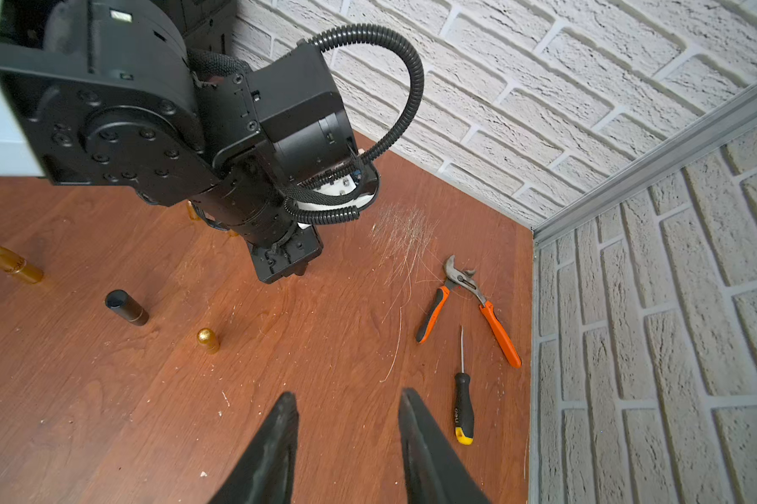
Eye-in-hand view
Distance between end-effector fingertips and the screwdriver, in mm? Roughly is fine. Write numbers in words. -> three hundred ninety-five millimetres
